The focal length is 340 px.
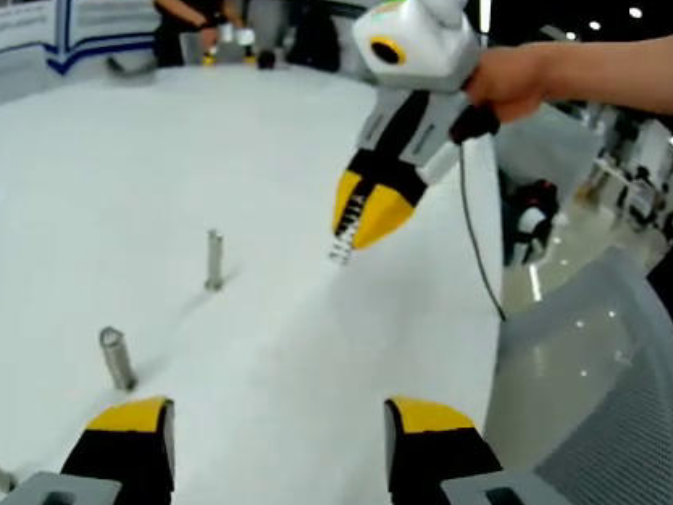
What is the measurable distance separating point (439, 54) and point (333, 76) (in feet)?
5.076

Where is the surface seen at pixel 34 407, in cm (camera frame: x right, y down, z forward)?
(-19.2, 10.9, 14.3)

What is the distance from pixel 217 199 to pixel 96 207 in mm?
150

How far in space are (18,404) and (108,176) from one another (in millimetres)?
334

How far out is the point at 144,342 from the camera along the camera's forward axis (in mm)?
219

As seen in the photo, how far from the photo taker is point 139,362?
0.675 ft

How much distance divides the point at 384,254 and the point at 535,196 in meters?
0.863

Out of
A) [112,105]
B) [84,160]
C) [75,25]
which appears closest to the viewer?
[84,160]

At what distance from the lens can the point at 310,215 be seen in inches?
16.66

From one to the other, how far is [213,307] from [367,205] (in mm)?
149

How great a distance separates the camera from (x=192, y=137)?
53.3 centimetres

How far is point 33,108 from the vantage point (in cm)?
52.4

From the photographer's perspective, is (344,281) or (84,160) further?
(84,160)

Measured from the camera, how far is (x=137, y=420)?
0.079 m

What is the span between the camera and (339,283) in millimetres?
335

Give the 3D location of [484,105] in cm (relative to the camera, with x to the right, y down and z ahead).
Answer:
(12.4, -11.4, 24.0)

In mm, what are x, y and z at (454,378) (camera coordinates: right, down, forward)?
(107, 109, 276)

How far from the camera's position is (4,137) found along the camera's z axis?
39.2cm

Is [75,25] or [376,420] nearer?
[376,420]

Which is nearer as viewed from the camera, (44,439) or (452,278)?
(44,439)

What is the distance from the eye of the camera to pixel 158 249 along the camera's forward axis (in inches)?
11.85

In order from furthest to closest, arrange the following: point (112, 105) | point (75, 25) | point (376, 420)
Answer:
point (75, 25) > point (112, 105) > point (376, 420)

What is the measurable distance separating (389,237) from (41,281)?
0.390 metres
